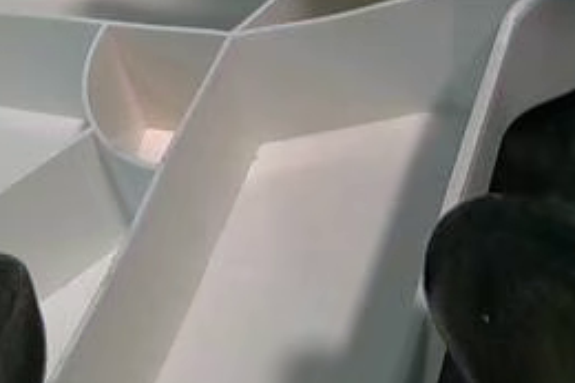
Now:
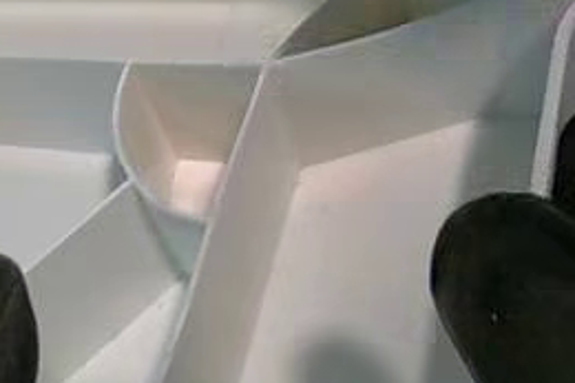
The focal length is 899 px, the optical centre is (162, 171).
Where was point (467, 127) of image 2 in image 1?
[420, 116]
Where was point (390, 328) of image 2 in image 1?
[327, 294]
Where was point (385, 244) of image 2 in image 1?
[326, 213]
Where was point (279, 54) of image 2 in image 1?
[244, 26]
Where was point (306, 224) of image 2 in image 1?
[255, 190]
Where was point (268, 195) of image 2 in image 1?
[221, 159]
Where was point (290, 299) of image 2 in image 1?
[232, 257]
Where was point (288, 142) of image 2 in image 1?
[246, 113]
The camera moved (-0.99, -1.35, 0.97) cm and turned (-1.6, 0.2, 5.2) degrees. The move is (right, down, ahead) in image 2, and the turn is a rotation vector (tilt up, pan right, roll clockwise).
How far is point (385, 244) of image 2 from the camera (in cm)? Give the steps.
In image 1: (326, 213)
Lens distortion: small
Corrected for the turn = (326, 213) rotated by (1.6, -0.2, -5.2) degrees = (325, 173)
Shift in y = 173 − 244 = -71 px
Pixels from centre = 173 − 171 = 2 px
Depth = (focal length × move down − pixels from centre × move ahead) / shift = (899 × (-1.35) − 2 × 0.97) / (-71) = (-1213.65 − 1.94) / (-71) = -1215.59 / (-71) = 17.1 cm
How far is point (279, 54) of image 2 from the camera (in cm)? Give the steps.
In image 1: (244, 26)
Lens distortion: small
Corrected for the turn = (244, 26) rotated by (1.6, -0.2, -5.2) degrees = (227, -7)
Shift in y = -7 − 54 = -61 px
Pixels from centre = -7 − 171 = -178 px
Depth = (focal length × move down − pixels from centre × move ahead) / shift = (899 × (-1.35) − (-178) × 0.97) / (-61) = (-1213.65 − (-172.66)) / (-61) = -1040.99 / (-61) = 17.1 cm
